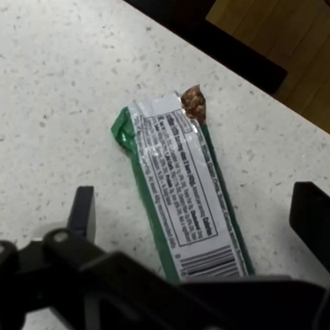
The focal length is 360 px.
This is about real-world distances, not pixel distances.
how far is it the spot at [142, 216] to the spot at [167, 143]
Approximately 46 mm.
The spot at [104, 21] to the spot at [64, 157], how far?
~75 mm
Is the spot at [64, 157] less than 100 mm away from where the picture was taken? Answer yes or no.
no
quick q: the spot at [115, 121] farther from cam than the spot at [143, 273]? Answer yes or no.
yes
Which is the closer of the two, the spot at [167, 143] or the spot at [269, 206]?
The spot at [167, 143] is nearer the lens.
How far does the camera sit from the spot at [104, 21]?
Roughly 189 mm.
